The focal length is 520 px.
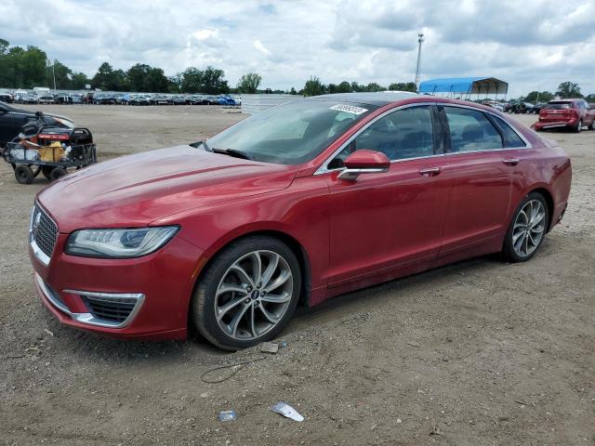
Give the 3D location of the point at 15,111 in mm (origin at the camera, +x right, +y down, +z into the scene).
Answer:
(-7234, -2848, 13398)

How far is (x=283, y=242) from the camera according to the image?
3.40 meters

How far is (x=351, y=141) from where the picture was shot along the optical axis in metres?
3.76

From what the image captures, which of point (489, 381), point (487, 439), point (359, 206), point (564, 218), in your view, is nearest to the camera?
point (487, 439)

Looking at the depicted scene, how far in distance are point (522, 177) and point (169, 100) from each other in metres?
73.6

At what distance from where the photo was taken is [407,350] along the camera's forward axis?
3406 mm

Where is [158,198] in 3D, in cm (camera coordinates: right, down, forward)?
(-81, -14, 305)

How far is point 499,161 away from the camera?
4.72 meters

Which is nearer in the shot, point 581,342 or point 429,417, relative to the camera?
point 429,417

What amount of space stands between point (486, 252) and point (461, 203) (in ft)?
2.53

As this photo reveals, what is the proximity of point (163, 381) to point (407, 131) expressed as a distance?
260 centimetres

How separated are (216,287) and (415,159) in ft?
6.45

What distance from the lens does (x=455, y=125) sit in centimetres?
453

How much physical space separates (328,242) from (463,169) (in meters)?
1.54

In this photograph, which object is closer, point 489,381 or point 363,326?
point 489,381

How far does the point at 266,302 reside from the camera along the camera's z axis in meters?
3.44

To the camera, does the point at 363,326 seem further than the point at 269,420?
Yes

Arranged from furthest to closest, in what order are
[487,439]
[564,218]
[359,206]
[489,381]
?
[564,218] → [359,206] → [489,381] → [487,439]

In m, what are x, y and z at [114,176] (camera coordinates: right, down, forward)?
(-1.25, -0.32, 3.57)

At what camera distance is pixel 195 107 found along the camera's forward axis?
215ft

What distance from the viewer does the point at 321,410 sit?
276 cm

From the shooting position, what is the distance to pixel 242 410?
2756mm

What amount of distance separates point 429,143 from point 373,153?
98 centimetres
